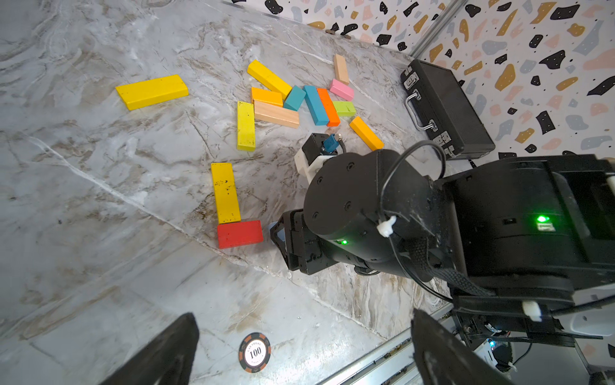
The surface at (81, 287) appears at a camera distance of 0.23 m.
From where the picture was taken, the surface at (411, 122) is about 0.62 m away.
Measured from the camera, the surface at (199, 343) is 0.25 m away.
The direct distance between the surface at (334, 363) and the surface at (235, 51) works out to 0.55 m.
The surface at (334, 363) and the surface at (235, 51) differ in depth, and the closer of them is the surface at (334, 363).
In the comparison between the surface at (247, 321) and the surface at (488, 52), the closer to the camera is the surface at (247, 321).
